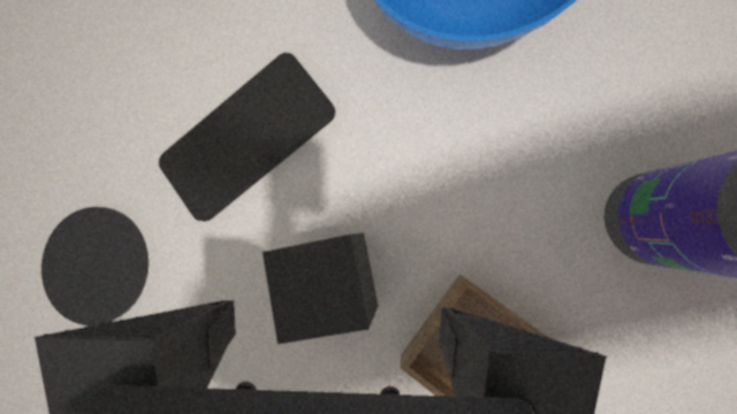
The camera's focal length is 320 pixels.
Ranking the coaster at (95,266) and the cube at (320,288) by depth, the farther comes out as the coaster.
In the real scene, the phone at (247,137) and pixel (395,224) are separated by 13.7 cm, point to point.
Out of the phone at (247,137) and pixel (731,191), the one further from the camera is the phone at (247,137).
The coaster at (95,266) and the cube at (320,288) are 21.7 cm apart.
